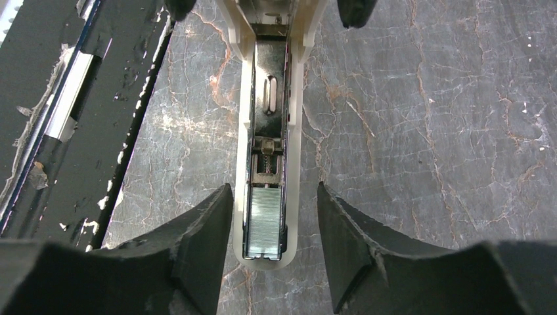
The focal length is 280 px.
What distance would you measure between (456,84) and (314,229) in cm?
16.1

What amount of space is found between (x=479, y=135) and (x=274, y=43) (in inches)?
7.58

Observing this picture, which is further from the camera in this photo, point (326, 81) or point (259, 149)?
point (326, 81)

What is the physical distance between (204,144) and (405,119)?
0.152 metres

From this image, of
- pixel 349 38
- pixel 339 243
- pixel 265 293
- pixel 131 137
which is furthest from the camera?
pixel 349 38

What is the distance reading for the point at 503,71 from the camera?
22.8 cm

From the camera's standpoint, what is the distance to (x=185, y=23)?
228mm

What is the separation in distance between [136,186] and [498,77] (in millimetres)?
291

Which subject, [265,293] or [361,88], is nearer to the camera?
[265,293]

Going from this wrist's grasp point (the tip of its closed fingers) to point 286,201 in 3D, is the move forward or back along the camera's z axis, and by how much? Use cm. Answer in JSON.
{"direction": "back", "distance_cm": 3.8}

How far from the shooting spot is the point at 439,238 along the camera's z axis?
0.196m

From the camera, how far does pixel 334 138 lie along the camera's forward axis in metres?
0.210

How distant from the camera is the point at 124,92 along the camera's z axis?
0.212m

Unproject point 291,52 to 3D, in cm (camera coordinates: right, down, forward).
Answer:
(0.5, -3.9, 10.6)

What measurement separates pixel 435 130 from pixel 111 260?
0.748 ft

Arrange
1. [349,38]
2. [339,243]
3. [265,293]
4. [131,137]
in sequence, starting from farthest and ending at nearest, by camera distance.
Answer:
1. [349,38]
2. [131,137]
3. [265,293]
4. [339,243]

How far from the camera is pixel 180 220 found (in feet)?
0.315

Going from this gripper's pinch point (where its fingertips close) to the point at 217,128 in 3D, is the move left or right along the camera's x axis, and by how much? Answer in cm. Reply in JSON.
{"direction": "left", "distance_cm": 4.2}

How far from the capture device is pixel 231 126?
210mm

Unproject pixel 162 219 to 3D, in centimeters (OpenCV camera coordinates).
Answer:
(-7.8, 4.2, 19.3)

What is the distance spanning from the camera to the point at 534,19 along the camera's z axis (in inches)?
9.48

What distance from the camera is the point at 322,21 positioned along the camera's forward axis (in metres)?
0.234

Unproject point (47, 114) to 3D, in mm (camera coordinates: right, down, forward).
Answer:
(-166, -32, 204)

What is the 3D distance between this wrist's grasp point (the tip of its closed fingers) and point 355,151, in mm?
86

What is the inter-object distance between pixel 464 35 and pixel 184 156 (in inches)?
9.70

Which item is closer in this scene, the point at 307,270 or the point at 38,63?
the point at 307,270

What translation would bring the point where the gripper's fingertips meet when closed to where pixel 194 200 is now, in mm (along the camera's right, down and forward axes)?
(-55, 12, 47)
